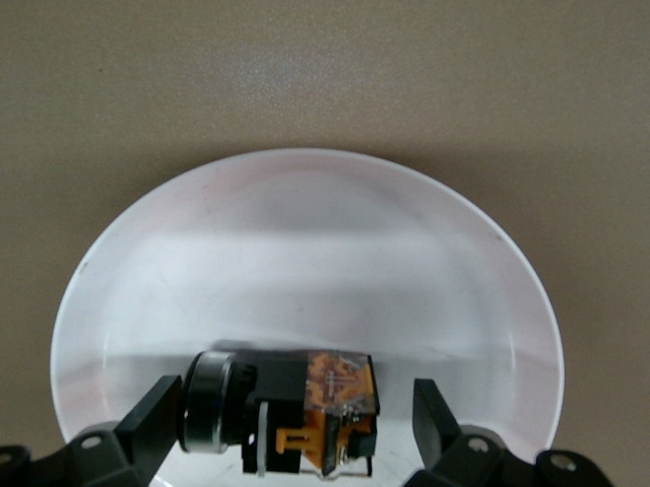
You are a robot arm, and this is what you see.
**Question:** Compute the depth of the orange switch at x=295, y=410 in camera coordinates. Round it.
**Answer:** around 5 inches

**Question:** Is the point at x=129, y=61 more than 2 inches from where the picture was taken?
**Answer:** yes

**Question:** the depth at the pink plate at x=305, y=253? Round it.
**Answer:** around 6 inches

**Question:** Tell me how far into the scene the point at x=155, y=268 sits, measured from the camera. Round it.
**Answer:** around 6 inches

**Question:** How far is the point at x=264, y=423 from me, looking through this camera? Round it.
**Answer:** around 5 inches

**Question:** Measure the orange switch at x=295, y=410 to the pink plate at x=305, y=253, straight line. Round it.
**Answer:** around 2 inches

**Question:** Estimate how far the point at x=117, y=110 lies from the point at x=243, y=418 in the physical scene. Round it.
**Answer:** around 4 inches

